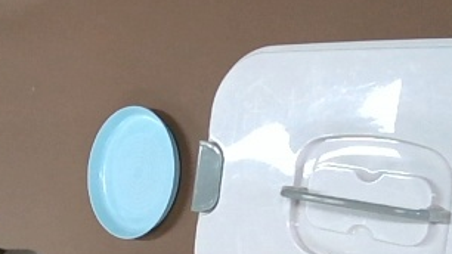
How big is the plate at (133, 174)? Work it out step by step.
Physical size ≈ 18.2 cm
Opposite edges: (133, 107), (133, 238)
Apparent size = 238 - 107 = 131 px
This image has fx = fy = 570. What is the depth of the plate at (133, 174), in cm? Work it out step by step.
Depth = focal length × physical size / apparent size = 570 × 18.2 / 131 = 79.2 cm
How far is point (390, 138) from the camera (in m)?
0.403
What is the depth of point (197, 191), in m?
0.517
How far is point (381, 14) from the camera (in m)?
0.580
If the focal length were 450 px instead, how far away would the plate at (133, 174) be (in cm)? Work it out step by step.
Depth = focal length × physical size / apparent size = 450 × 18.2 / 131 = 62.5 cm
